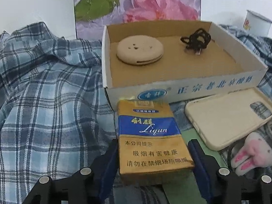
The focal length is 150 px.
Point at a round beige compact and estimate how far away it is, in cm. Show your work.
Pixel: (139, 50)
Opposite edges: (116, 51), (164, 49)
Apparent size = √((164 - 116)² + (51 - 49)²) = 48 px
Actual size ≈ 7.9 cm
Distance from the camera = focal length × actual size / apparent size = 150 × 7.9 / 48 = 24.7 cm
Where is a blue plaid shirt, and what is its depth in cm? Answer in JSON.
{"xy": [33, 109], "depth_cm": 15.5}
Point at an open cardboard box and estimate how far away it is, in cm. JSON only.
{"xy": [204, 89], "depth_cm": 17.4}
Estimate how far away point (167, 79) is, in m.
0.21
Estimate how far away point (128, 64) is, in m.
0.23
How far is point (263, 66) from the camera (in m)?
0.19
